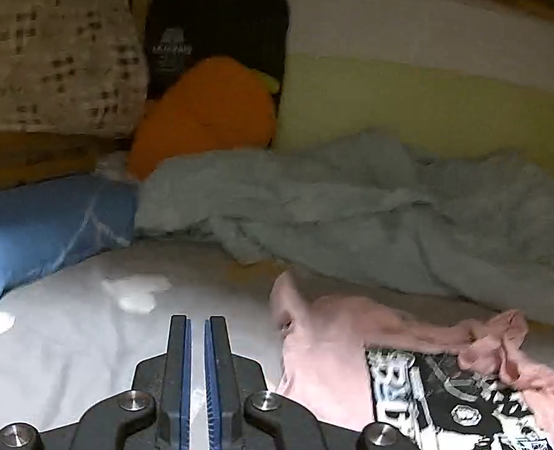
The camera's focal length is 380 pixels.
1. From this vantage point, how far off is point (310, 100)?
1248mm, roughly.
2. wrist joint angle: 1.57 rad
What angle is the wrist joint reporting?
1.57 rad
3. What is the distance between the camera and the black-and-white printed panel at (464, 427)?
Looks like 354mm.
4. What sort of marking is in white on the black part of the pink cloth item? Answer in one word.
Lettering
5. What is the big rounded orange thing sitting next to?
It is next to a rumpled grey blanket.
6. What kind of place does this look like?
It looks like a bed with rumpled bedding on it.
